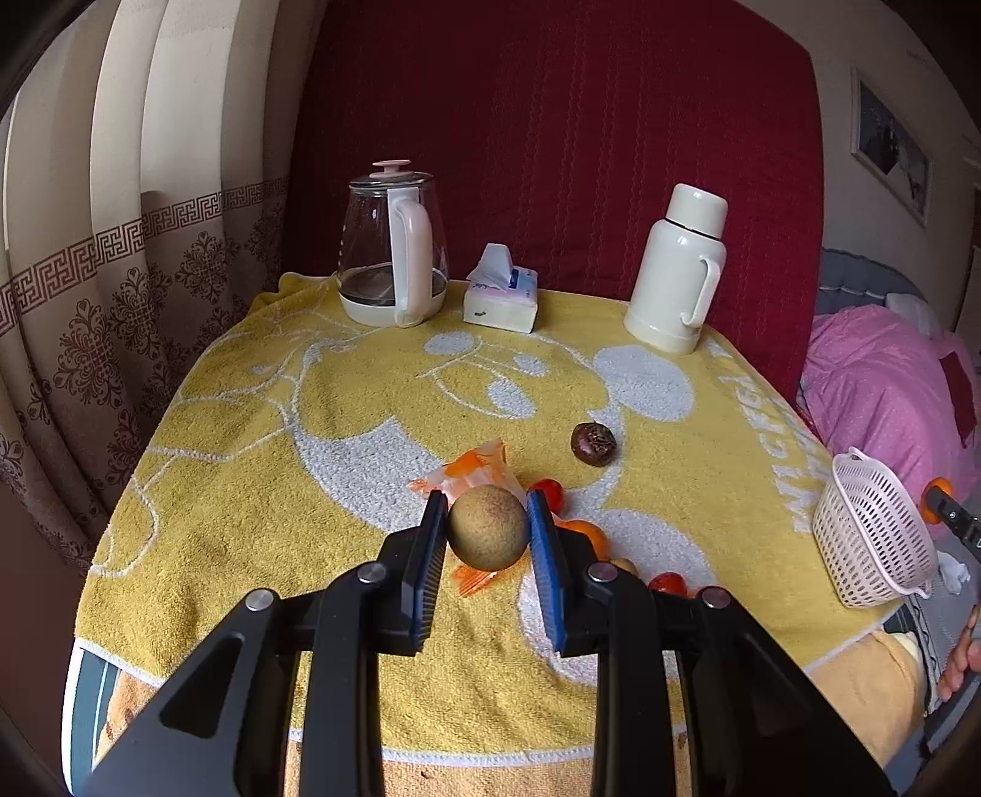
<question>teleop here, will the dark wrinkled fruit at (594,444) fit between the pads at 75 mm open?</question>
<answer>Yes</answer>
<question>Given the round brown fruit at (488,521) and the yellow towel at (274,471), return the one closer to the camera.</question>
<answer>round brown fruit</answer>
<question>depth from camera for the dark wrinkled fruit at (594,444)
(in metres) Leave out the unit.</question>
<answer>0.306</answer>
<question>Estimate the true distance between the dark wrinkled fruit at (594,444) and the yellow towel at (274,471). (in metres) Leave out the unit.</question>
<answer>0.262</answer>
